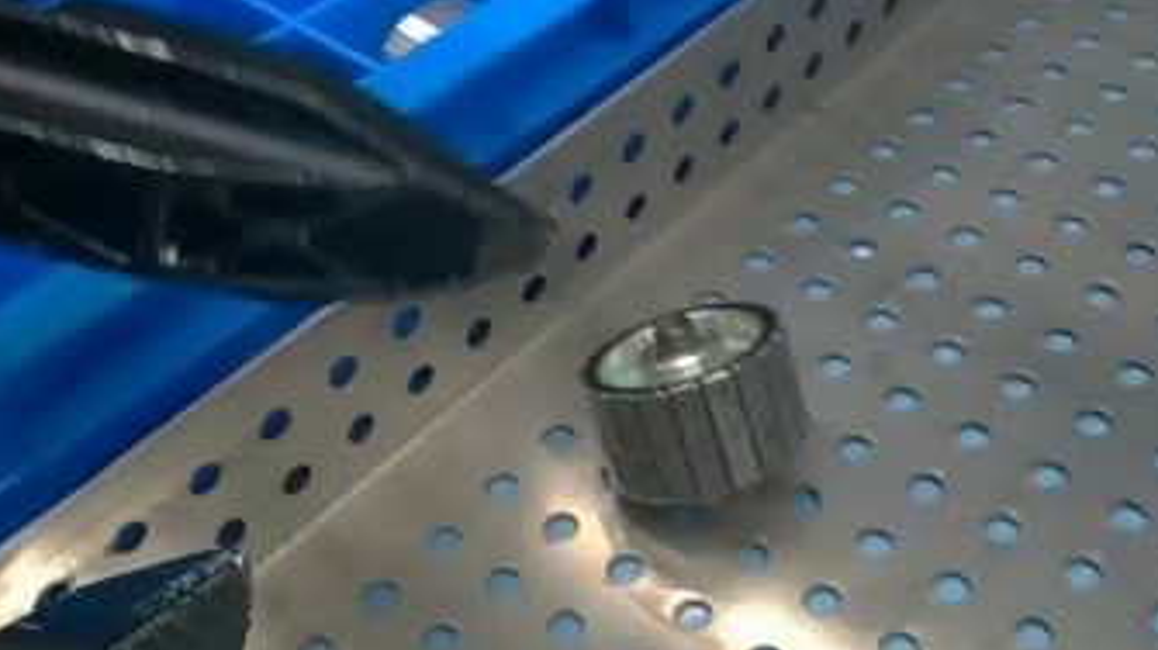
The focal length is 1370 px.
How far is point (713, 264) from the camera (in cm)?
29.8
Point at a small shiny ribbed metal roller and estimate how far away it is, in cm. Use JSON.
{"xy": [693, 395], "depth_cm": 22.7}
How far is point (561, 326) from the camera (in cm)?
28.9
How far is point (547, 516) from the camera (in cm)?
25.4
